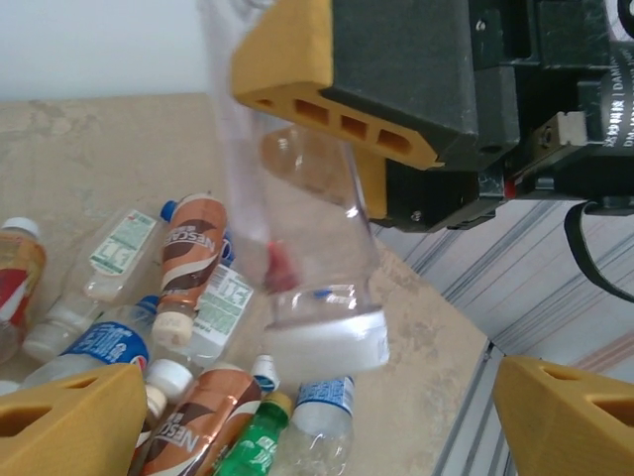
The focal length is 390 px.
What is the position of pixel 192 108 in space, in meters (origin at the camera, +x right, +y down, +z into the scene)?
(-0.225, -0.237, 0.718)

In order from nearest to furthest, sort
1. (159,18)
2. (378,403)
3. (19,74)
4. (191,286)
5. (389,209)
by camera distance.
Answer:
(389,209) → (191,286) → (378,403) → (19,74) → (159,18)

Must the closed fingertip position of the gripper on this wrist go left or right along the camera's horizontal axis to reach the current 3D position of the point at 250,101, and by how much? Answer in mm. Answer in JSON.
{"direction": "left", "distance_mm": 19}

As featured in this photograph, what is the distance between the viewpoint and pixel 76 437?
7.1cm

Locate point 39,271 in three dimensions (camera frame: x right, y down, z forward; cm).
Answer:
(-24.0, 3.1, 33.4)

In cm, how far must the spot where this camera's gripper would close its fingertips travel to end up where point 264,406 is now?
28.0

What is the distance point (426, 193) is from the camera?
0.567 ft

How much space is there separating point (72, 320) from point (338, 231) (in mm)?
300

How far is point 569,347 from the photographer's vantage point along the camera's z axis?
0.627 metres

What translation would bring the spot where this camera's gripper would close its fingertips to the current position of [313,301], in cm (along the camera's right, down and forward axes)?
(-0.1, -1.4, 2.5)

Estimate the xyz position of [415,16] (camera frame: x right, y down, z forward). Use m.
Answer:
(0.024, -0.052, 0.091)

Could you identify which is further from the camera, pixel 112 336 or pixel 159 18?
pixel 159 18

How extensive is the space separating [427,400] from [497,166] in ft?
1.425

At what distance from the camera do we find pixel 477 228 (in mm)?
653

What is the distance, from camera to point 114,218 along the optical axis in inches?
15.10

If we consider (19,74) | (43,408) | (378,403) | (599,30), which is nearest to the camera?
(43,408)

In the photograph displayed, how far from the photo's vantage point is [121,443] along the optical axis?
8.5cm

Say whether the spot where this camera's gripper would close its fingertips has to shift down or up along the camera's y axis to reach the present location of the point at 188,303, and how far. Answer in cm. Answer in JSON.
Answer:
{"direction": "down", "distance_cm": 2.6}

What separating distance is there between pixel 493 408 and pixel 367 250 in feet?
1.697

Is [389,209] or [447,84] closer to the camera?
[447,84]

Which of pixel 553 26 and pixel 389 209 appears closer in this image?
pixel 553 26

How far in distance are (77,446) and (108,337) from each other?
257mm

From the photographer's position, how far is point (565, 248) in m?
0.587

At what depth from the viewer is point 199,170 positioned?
0.602 m

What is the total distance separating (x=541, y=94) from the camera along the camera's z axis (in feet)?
0.345

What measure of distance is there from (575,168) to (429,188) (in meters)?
0.060

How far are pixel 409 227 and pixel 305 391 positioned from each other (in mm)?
247
